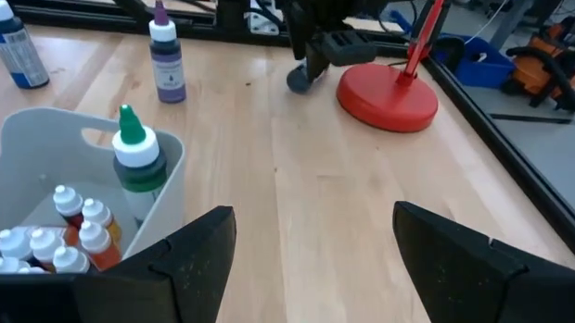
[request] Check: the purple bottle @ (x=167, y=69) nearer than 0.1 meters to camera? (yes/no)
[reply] no
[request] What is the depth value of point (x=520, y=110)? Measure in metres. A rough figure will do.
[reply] 2.2 meters
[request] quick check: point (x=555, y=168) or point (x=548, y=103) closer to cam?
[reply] point (x=555, y=168)
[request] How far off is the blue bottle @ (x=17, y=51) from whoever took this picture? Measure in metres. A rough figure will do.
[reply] 0.3 meters
